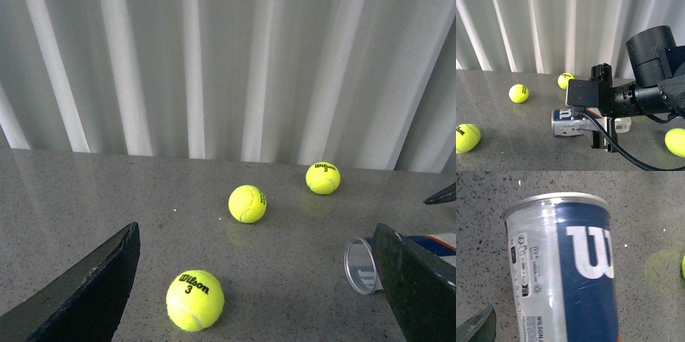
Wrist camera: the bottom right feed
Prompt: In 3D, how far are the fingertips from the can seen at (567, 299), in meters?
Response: around 0.020 meters

